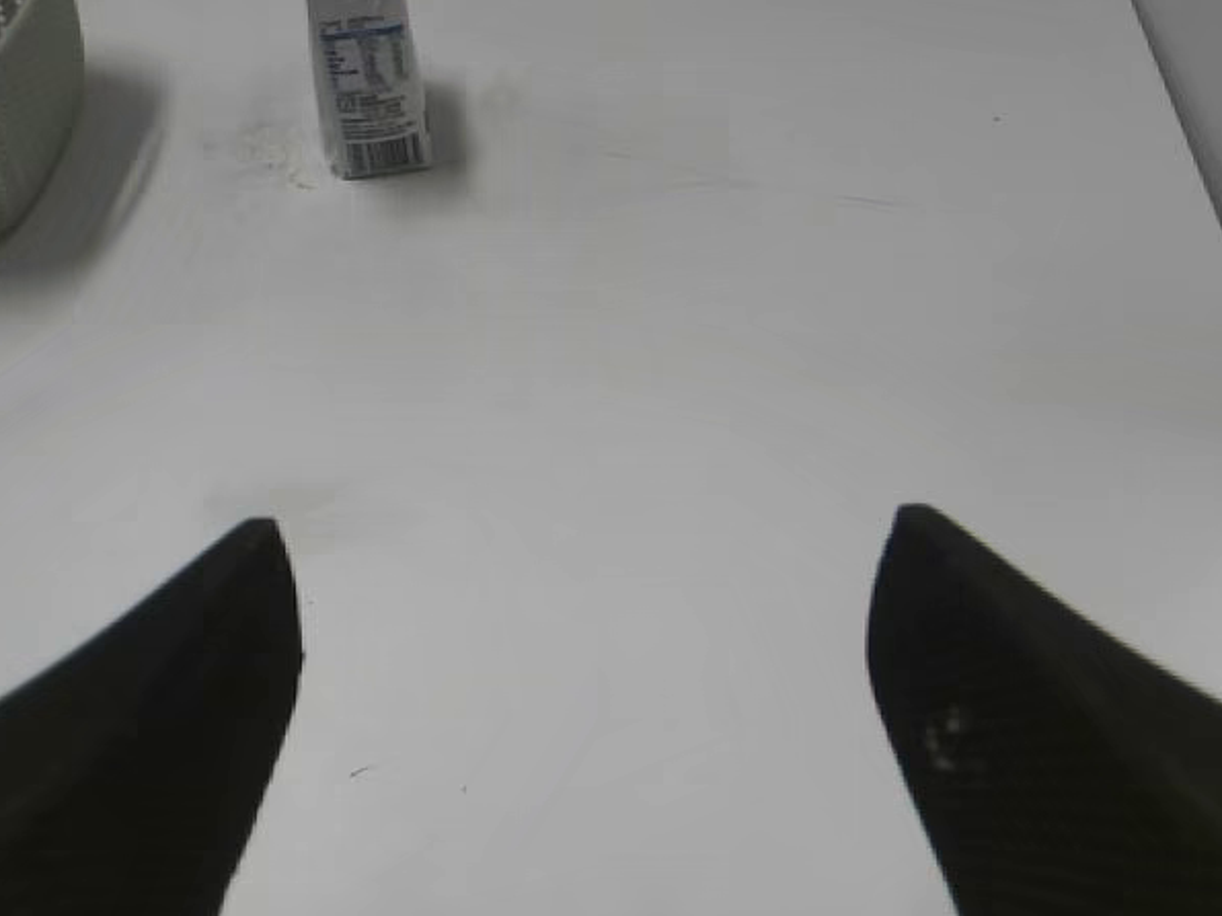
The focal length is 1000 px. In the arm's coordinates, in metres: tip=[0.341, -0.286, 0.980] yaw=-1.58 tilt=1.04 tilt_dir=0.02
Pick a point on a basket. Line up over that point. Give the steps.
Basket: at (11, 31)
Where the gripper would land: (623, 875)
Error right in the image ≈ -0.205 m
Error up in the image ≈ 0.264 m
Image right, in the arm's axes = (cos(yaw), sin(yaw)) = (cos(-1.58), sin(-1.58)) = (-0.009, -1.000)
Image up, in the arm's axes = (-sin(yaw), cos(yaw)) = (1.000, -0.009)
Move = error right × image right + error up × image up = -0.205 × (-0.009, -1.000) + 0.264 × (1.000, -0.009) = (0.266, 0.203) m
New position = tip + move = (0.341, -0.286) + (0.266, 0.203) = (0.607, -0.083) m
Length of the move = √(0.266² + 0.203²) = 0.335 m
Lined up to begin with (within 0.02 m)? 0.335 ≥ 0.02, so no
